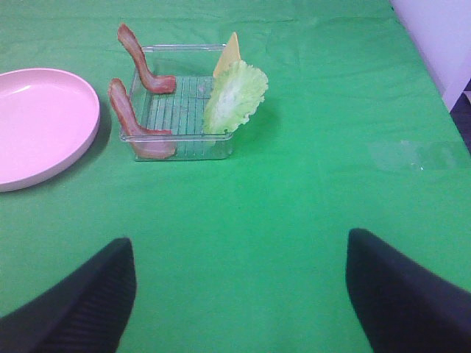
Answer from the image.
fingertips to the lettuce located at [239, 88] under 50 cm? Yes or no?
Yes
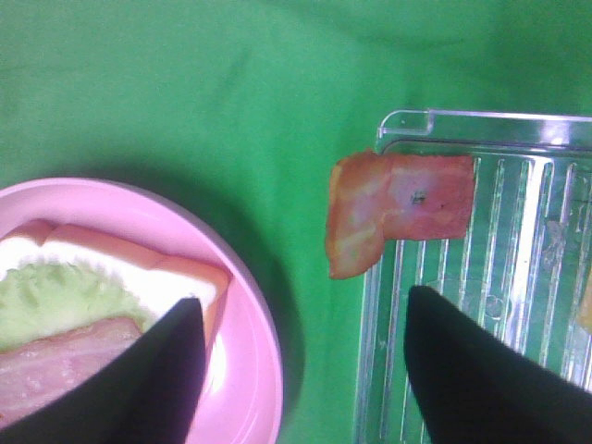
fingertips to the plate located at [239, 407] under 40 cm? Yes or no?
Yes
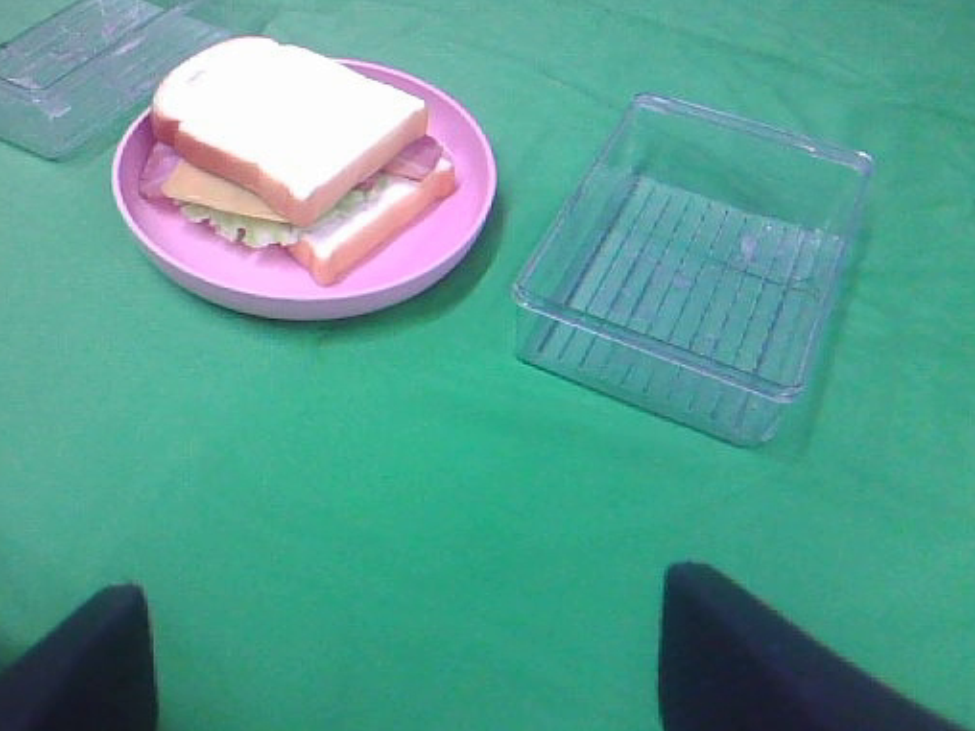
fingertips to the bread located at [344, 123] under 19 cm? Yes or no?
No
